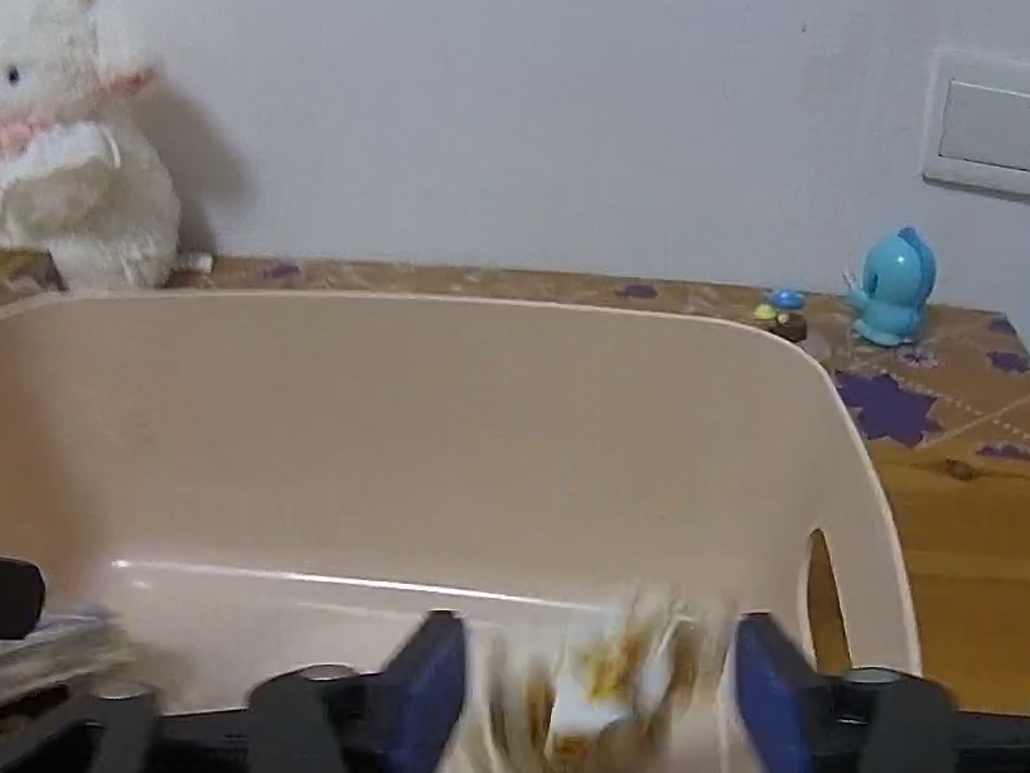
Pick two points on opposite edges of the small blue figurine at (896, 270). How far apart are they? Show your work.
True size ≈ 7.4 cm
Edge pixels: (874, 342), (910, 227)
Apparent size = √((910 - 874)² + (342 - 227)²) = 121 px
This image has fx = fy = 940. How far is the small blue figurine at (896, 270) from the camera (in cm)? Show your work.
Distance from the camera = focal length · true size / apparent size = 940 · 7.4 / 121 = 57.5 cm
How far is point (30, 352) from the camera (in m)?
0.294
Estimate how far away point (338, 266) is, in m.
0.634
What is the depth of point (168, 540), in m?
0.343
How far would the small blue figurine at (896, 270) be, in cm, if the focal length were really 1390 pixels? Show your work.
Distance from the camera = focal length · true size / apparent size = 1390 · 7.4 / 121 = 85.0 cm
